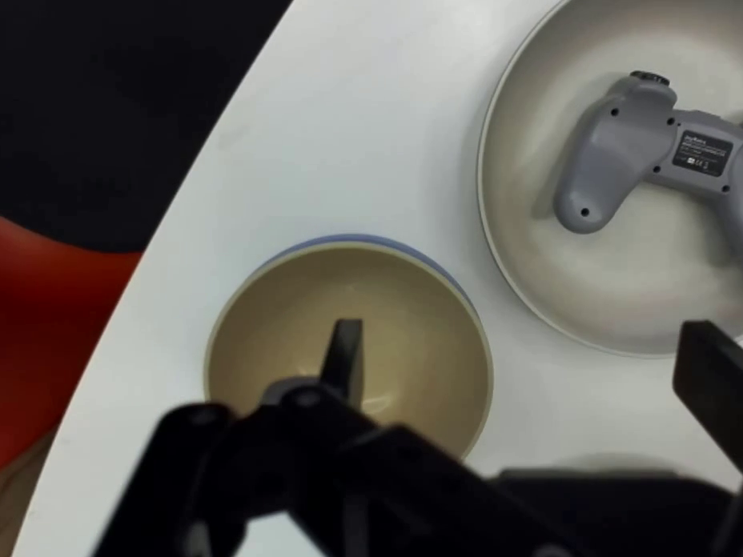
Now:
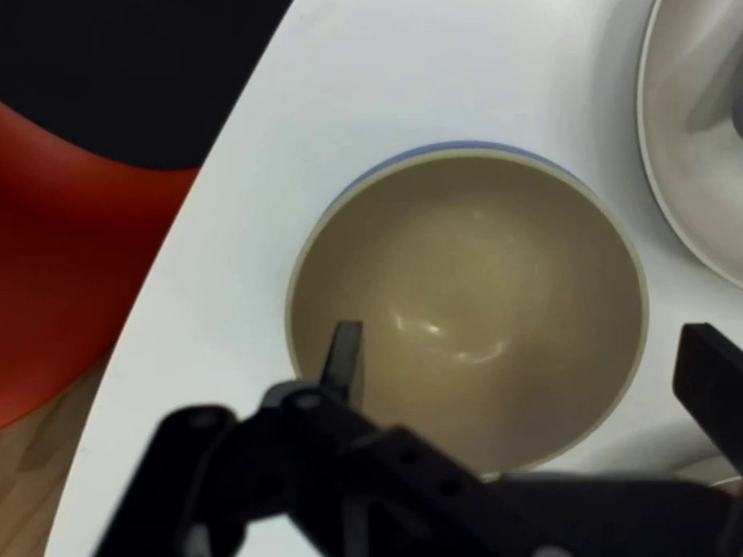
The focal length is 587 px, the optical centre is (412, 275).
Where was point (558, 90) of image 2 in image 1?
[431, 189]
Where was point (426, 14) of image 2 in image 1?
[322, 133]
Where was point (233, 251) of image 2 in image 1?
[168, 327]
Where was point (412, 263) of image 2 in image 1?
[318, 332]
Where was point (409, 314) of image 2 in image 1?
hidden
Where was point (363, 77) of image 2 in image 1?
[274, 182]
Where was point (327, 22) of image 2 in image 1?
[243, 140]
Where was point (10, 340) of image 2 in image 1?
out of view
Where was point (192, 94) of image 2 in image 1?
[143, 184]
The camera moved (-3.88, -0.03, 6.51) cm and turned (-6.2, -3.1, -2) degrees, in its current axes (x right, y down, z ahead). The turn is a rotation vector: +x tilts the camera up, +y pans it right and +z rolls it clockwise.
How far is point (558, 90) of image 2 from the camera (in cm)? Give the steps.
Match in image 1: (431, 189)
Lens distortion: small
Corrected for the turn = (431, 189) rotated by (6.2, 3.1, 2) degrees = (468, 124)
Disparity in x = 468 - 558 = -90 px
Pixels from centre = 468 - 412 = 56 px
Depth = (focal length × move right - pixels from centre × move ahead) / disparity = (587 × (-3.88) - 56 × 6.51) / (-90) = (-2277.56 - 364.56) / (-90) = -2642.12 / (-90) = 29.4 cm
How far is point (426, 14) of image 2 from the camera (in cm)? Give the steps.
Match in image 1: (322, 133)
Lens distortion: small
Corrected for the turn = (322, 133) rotated by (6.2, 3.1, 2) degrees = (358, 62)
Disparity in x = 358 - 426 = -68 px
Pixels from centre = 358 - 412 = -54 px
Depth = (focal length × move right - pixels from centre × move ahead) / disparity = (587 × (-3.88) - (-54) × 6.51) / (-68) = (-2277.56 - (-351.54)) / (-68) = -1926.02 / (-68) = 28.3 cm
